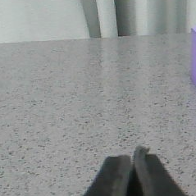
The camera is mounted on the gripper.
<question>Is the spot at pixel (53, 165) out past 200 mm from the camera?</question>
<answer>Yes</answer>
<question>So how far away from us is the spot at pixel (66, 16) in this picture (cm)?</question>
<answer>63.7 cm</answer>
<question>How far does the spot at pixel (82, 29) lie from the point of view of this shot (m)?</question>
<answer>0.646 m</answer>
